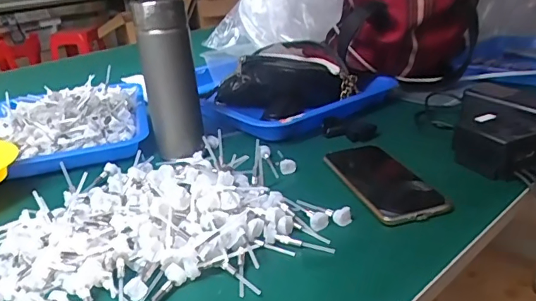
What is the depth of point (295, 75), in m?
0.704
